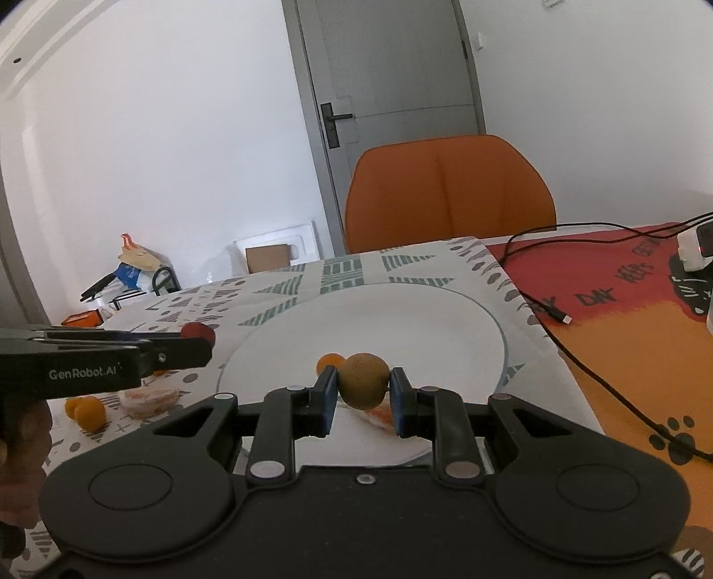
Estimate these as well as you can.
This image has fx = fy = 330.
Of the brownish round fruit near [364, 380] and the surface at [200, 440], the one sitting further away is the brownish round fruit near [364, 380].
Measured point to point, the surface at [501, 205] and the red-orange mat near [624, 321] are 509 mm apart.
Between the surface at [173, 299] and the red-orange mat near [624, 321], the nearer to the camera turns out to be the red-orange mat near [624, 321].
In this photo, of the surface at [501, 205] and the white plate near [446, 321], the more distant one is the surface at [501, 205].
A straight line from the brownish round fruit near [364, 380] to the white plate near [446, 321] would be 153 mm long.
